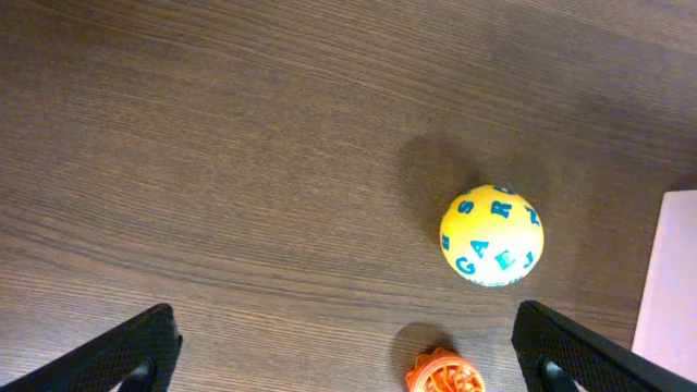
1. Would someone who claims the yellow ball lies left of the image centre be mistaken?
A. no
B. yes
B. yes
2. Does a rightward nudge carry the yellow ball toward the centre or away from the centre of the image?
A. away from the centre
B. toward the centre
A. away from the centre
